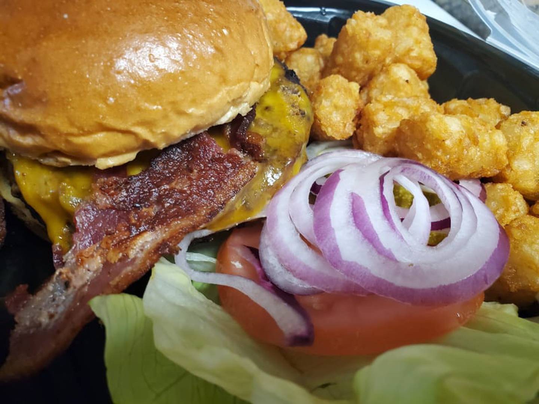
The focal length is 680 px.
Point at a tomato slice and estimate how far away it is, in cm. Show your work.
Location: (338, 312)
Edges: (219, 286), (456, 327)
Apparent size = √((456 - 219)² + (327 - 286)²) = 241 px
Actual size ≈ 6.1 cm
Distance from the camera = focal length · actual size / apparent size = 680 · 6.1 / 241 = 17.2 cm
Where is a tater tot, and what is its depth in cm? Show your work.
Location: (453, 145)
Edges: (397, 133), (506, 156)
Apparent size = √((506 - 397)² + (156 - 133)²) = 111 px
Actual size ≈ 3.5 cm
Distance from the camera = focal length · actual size / apparent size = 680 · 3.5 / 111 = 21.4 cm
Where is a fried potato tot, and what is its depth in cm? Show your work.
Location: (383, 44)
Edges: (330, 56), (429, 35)
Apparent size = √((429 - 330)² + (56 - 35)²) = 101 px
Actual size ≈ 3.7 cm
Distance from the camera = focal length · actual size / apparent size = 680 · 3.7 / 101 = 24.9 cm
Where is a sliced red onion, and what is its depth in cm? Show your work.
Location: (404, 244)
Edges: (314, 204), (502, 268)
Apparent size = √((502 - 314)² + (268 - 204)²) = 199 px
Actual size ≈ 5.1 cm
Distance from the camera = focal length · actual size / apparent size = 680 · 5.1 / 199 = 17.4 cm
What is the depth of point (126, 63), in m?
0.167
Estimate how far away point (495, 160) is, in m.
0.213
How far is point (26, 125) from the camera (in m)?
0.167
